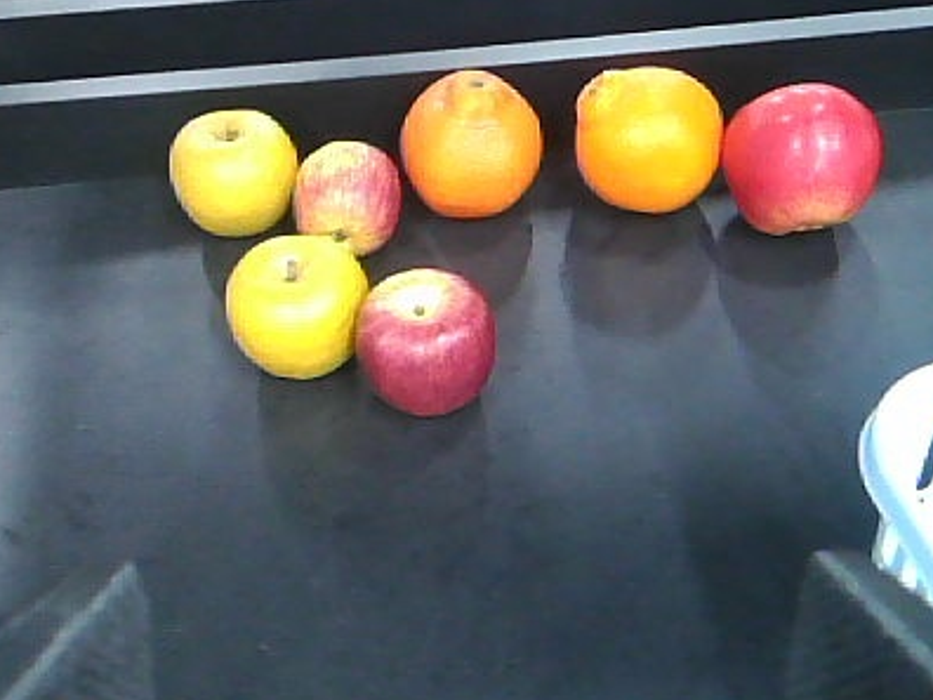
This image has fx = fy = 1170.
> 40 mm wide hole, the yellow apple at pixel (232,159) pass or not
No.
